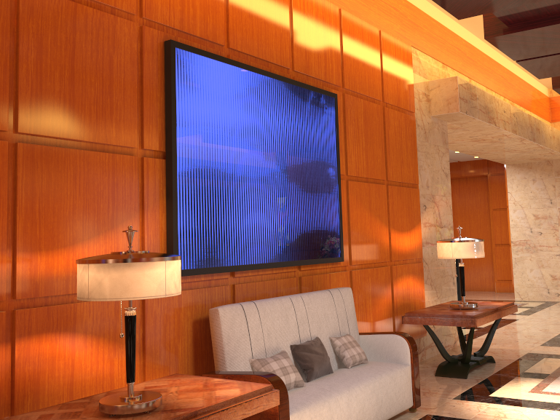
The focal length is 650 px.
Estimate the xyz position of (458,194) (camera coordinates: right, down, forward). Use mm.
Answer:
(4295, -366, 15368)

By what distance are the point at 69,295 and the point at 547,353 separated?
5.53 meters

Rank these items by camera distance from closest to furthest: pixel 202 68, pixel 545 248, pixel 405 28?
1. pixel 202 68
2. pixel 405 28
3. pixel 545 248

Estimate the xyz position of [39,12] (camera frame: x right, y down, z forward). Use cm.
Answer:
(-122, -101, 329)

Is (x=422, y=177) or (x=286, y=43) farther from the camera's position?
(x=422, y=177)

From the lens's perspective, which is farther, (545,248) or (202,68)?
(545,248)

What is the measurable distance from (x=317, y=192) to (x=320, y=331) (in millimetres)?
1150

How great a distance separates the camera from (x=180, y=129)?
4.00 m

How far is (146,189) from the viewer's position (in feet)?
12.5

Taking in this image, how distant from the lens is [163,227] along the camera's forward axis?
3917 mm

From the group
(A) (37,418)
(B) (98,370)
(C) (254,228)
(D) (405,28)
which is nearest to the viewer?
(A) (37,418)

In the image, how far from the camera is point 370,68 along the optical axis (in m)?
6.23

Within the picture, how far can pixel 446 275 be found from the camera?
7.59 meters

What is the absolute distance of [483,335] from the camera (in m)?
8.44

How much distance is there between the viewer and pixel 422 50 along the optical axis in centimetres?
739

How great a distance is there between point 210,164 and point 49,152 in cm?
114

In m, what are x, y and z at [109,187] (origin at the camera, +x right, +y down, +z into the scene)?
(-0.94, -0.13, 3.61)

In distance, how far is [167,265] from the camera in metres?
2.83

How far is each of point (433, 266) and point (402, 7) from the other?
2.93 meters

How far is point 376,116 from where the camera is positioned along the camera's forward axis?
6288 millimetres

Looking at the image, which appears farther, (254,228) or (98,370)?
(254,228)

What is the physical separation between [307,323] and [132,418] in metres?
1.97

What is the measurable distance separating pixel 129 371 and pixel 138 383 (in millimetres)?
597
